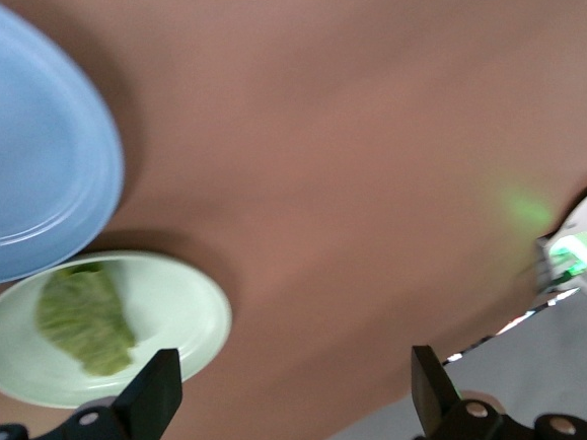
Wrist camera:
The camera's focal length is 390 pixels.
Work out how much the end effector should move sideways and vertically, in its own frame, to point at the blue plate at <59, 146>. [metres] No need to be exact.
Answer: left: 0.16m; up: 0.09m
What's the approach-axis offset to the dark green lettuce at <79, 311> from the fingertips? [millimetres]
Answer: 158mm
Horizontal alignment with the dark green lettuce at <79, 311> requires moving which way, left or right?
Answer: left
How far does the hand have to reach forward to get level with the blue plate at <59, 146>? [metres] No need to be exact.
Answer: 0.10m
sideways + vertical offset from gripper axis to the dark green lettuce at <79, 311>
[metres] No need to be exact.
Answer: left: 0.19m; down: 0.04m
